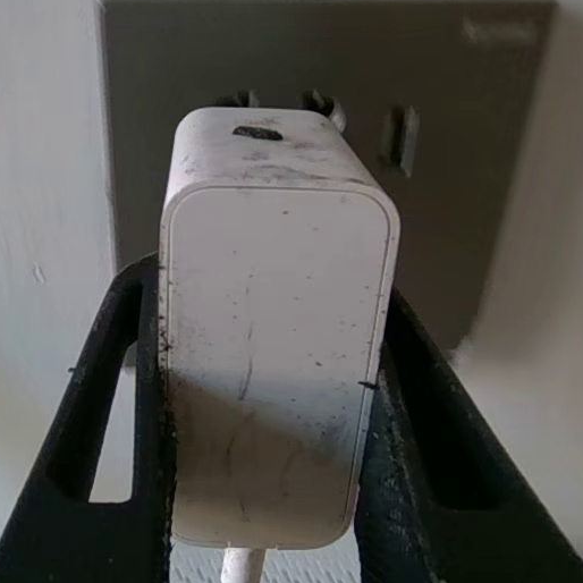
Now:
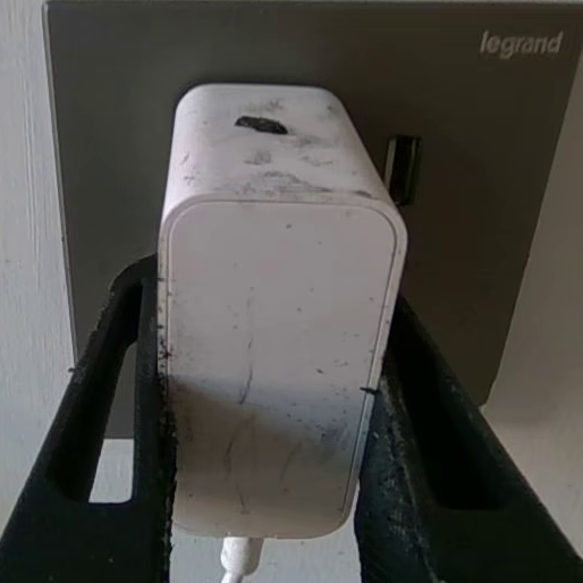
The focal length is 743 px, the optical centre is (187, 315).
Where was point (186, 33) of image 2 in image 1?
[217, 24]
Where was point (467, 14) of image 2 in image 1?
[453, 8]
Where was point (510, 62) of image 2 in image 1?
[487, 46]
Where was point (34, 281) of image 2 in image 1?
[81, 235]
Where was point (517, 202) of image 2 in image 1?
[495, 166]
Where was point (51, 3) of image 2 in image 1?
out of view
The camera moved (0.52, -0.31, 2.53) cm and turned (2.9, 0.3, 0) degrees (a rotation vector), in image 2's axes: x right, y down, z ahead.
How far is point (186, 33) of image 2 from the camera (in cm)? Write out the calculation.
Same point in image 1: (217, 24)
Lens distortion: small
Corrected for the turn = (217, 24) rotated by (-2.9, -0.3, 0) degrees = (213, 67)
Disparity in y = 67 - 33 = 34 px
Pixels from centre = 67 - 315 = -248 px
Depth = (focal length * move down - pixels from centre * move ahead) / disparity = (743 * (-0.31) - (-248) * 2.53) / 34 = (-230.33 - (-627.44)) / 34 = 397.11 / 34 = 11.7 cm
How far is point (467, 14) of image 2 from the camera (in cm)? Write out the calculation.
Same point in image 1: (453, 8)
Lens distortion: small
Corrected for the turn = (453, 8) rotated by (-2.9, -0.3, 0) degrees = (444, 52)
Disparity in y = 52 - 14 = 38 px
Pixels from centre = 52 - 315 = -263 px
Depth = (focal length * move down - pixels from centre * move ahead) / disparity = (743 * (-0.31) - (-263) * 2.53) / 38 = (-230.33 - (-665.39)) / 38 = 435.06 / 38 = 11.4 cm
